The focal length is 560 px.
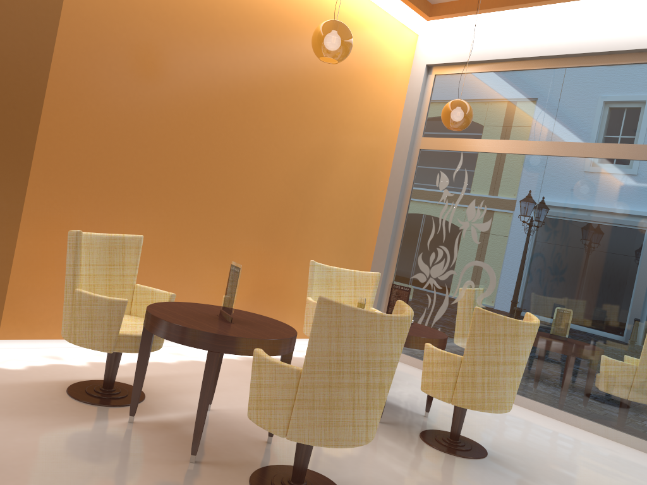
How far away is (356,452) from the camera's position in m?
3.45

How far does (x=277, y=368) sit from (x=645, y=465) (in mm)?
3528

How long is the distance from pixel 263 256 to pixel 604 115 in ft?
11.6

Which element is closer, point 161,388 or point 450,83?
point 161,388

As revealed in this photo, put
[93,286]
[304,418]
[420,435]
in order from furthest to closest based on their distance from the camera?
[420,435] → [93,286] → [304,418]

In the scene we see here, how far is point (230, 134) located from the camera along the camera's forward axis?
507cm

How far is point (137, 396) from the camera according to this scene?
3.20 meters

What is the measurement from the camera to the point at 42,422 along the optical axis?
298cm

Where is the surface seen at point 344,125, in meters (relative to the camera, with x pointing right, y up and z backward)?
(0.23, 1.27, -6.12)

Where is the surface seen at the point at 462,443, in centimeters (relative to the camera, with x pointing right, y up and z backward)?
(98, -141, -393)

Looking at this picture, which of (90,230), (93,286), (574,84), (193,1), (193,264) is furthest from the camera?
(574,84)

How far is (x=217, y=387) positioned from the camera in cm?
418

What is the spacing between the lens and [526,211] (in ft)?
18.7

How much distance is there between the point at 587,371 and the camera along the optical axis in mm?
5136

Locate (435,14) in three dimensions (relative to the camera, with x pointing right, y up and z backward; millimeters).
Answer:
(1228, 2501, -6135)

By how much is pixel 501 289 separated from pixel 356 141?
225 centimetres

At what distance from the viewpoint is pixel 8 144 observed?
3784mm

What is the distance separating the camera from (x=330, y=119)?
594 centimetres

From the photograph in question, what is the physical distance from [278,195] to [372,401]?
3.33 metres

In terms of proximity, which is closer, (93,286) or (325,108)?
(93,286)

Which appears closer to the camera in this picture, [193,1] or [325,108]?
[193,1]

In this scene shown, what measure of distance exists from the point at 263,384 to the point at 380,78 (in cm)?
470

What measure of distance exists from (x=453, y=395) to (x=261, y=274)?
8.27 feet
